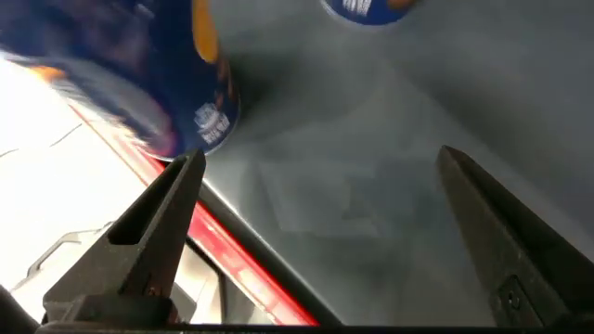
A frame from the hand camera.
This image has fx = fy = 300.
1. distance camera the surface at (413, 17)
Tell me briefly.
The camera is 196 millimetres from the surface at (413, 17).
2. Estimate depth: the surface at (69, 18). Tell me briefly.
About 64 millimetres.
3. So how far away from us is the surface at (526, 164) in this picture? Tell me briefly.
181 millimetres, roughly.
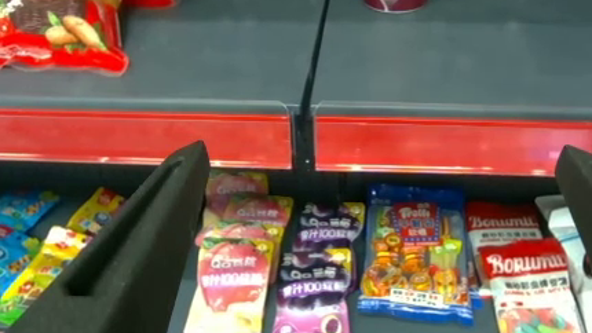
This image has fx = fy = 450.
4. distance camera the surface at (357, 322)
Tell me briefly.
The camera is 620 millimetres from the surface at (357, 322).
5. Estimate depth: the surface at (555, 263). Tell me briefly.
About 603 millimetres.
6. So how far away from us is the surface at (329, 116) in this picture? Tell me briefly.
319 millimetres, roughly.
